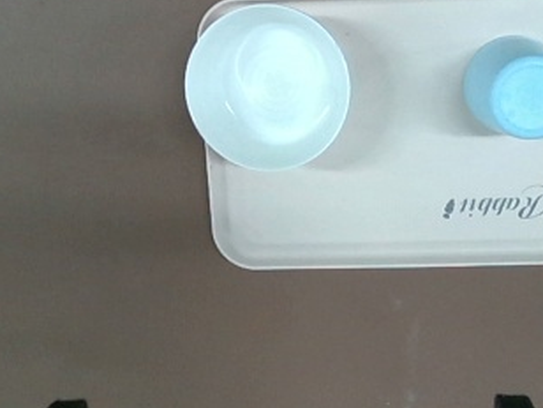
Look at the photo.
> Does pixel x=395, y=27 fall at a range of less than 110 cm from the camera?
yes
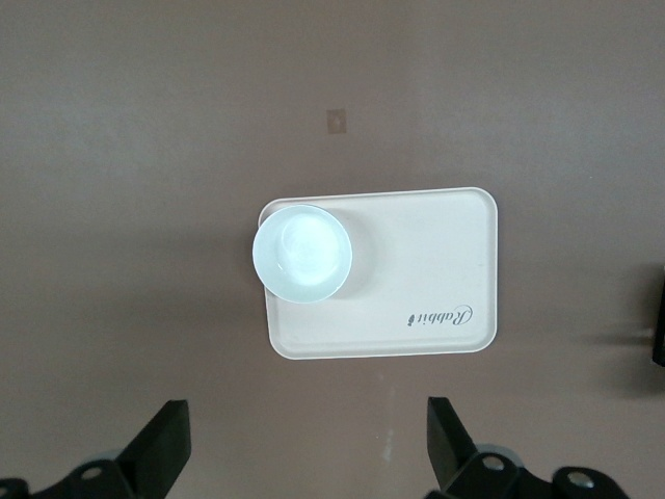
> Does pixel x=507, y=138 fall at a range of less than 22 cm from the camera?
no
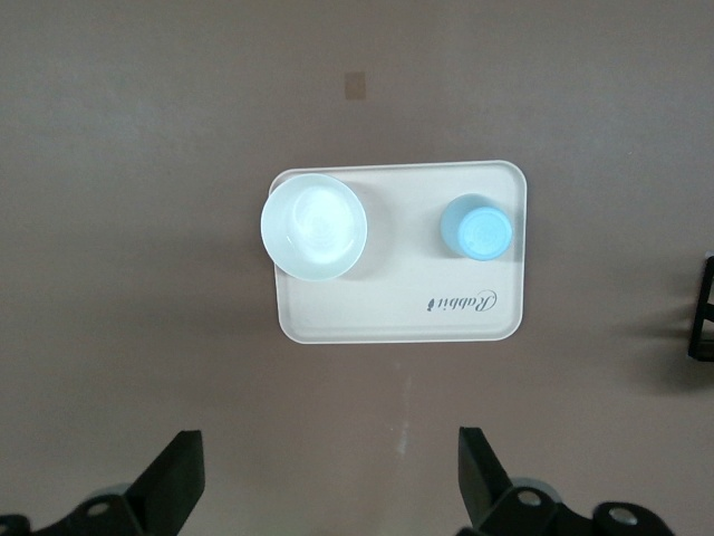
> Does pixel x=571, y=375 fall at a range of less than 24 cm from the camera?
no
